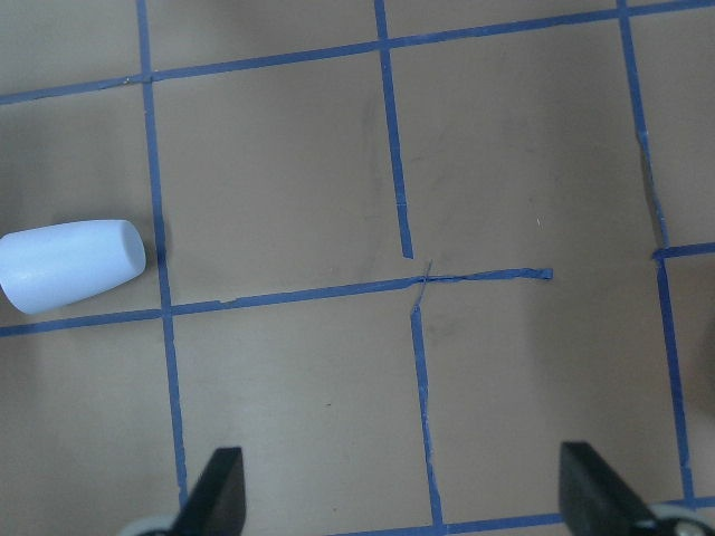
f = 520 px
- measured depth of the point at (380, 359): 19.9 inches.
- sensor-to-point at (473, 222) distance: 19.9 inches.
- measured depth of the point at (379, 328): 19.9 inches.
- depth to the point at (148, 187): 20.6 inches.
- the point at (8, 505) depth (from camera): 20.4 inches.
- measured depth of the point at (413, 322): 19.9 inches.
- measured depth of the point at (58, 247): 18.2 inches.
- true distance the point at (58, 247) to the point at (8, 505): 11.0 inches.
